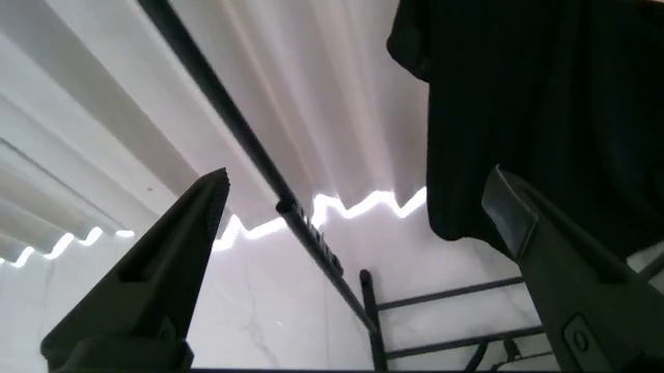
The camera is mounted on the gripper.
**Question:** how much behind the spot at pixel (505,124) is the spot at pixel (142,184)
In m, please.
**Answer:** 0.675 meters

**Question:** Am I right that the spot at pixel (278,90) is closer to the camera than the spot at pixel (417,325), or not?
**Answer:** yes

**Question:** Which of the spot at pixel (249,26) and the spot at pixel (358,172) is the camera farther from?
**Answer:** the spot at pixel (358,172)

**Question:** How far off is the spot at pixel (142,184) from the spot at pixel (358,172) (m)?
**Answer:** 0.737 meters

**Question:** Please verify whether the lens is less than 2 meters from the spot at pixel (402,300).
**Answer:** yes

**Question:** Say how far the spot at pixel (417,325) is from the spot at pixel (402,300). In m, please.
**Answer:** 0.087 meters

